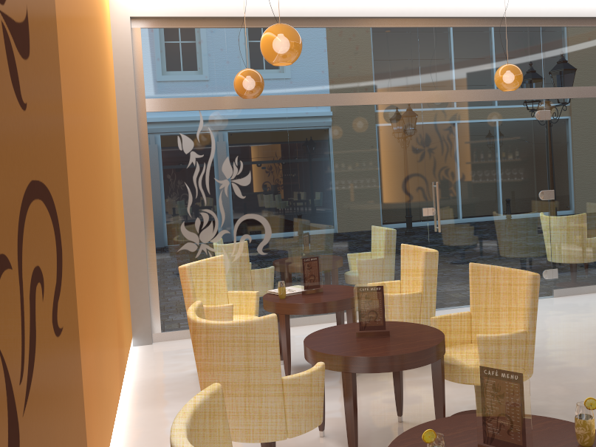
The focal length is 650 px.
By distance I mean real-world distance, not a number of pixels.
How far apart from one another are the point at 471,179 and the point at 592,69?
2.18m

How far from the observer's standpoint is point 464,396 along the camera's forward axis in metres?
4.88

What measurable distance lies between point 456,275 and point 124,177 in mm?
4039

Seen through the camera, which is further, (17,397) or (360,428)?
(360,428)

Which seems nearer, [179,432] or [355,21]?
[179,432]

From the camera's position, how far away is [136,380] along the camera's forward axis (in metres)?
5.88

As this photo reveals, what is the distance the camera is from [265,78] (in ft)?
24.0

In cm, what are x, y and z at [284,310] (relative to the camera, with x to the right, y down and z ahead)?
(-11, 71, 539)

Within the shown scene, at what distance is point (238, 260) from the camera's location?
24.2 ft

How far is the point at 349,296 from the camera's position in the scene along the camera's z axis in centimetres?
548

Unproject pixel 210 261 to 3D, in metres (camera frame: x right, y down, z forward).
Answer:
(-0.81, 0.35, 6.13)

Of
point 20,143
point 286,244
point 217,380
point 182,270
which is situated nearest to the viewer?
point 20,143

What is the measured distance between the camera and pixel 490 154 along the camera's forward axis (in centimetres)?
793

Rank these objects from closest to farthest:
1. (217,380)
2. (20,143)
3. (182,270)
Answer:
(20,143)
(217,380)
(182,270)

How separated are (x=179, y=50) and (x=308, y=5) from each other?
1529 millimetres

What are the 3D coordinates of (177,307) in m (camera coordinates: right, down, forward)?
(-1.32, 0.92, 7.28)

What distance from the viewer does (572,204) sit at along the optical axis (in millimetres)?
8190

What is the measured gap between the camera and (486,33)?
308 inches

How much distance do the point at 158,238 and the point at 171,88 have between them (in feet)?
5.37

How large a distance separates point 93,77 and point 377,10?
395 cm

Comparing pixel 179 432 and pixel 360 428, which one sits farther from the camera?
pixel 360 428

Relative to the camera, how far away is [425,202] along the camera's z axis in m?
7.79

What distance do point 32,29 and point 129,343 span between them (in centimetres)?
464
